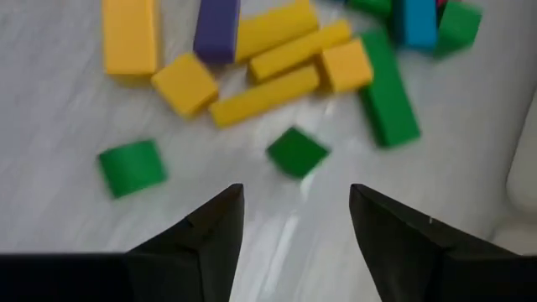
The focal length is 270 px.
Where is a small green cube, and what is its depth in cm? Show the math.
Pixel: (295, 151)
Endpoints: (279, 168), (311, 138)
Size in pixels = sqrt((311 - 279)**2 + (168 - 138)**2) = 44 px
Physical size ~ 3.1 cm
Depth = focal length * physical size / size in pixels = 270 * 3.1 / 44 = 19.0 cm
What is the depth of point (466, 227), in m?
0.219
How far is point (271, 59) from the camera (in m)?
0.179
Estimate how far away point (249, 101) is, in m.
0.175
